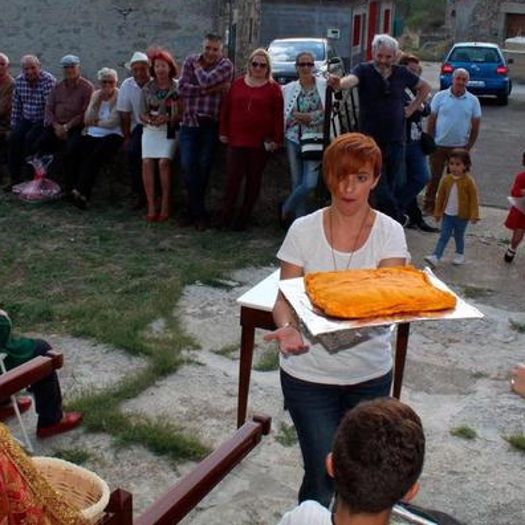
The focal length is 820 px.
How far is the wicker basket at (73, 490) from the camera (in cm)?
270.5
